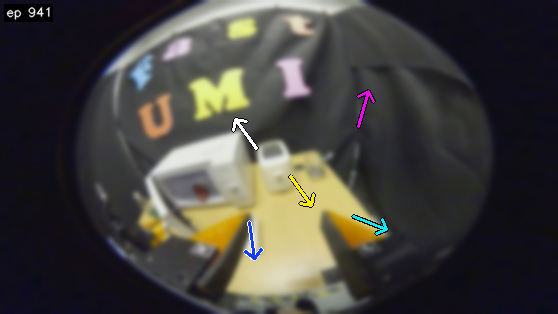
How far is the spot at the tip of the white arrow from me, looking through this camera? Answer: 0.794 m
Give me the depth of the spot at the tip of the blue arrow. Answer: 0.326 m
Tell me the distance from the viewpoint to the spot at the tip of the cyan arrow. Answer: 0.799 m
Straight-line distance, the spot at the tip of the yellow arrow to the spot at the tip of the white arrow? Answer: 0.696 m
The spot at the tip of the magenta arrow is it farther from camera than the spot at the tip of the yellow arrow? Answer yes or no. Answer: Yes
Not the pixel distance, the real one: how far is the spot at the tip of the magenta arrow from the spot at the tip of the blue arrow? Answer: 1.072 m
